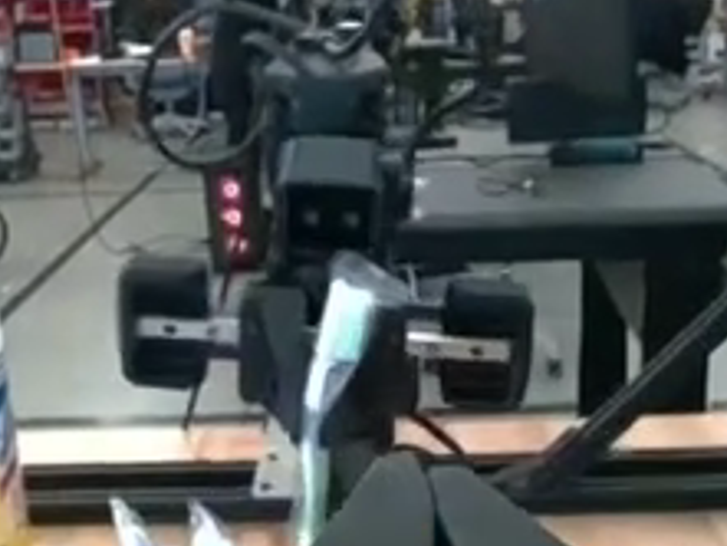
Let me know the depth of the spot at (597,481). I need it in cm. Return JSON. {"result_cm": 69.7}
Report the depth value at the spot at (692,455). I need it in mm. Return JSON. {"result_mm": 722}
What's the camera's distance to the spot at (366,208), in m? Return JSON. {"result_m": 0.450}
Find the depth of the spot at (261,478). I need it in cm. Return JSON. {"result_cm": 72.9}
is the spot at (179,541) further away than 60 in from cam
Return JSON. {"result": false}
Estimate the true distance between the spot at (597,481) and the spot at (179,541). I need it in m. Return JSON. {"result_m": 0.275}
